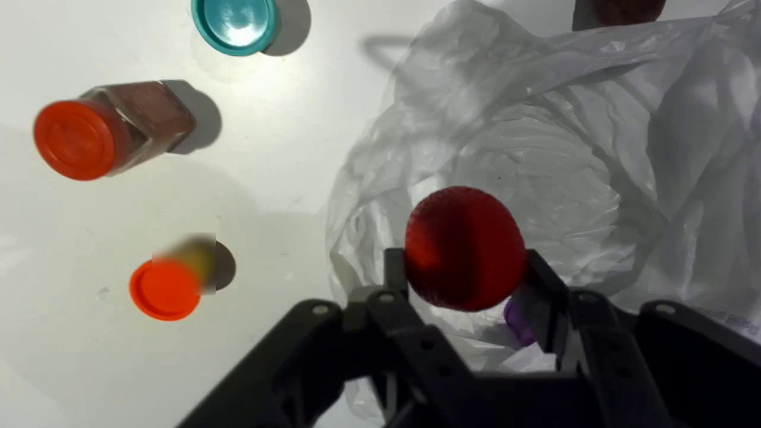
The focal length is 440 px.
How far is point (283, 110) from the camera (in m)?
0.337
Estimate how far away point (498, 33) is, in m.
0.258
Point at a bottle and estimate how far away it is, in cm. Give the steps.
Pixel: (107, 129)
Opposite edges: (98, 86), (128, 167)
Size in the image = √((128 - 98)² + (167 - 86)²) = 86 px
Physical size ≈ 4.9 cm
Depth = focal length · physical size / size in the image = 440 · 4.9 / 86 = 25.1 cm
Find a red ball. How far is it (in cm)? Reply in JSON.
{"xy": [464, 241], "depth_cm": 14.4}
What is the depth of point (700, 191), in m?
0.329
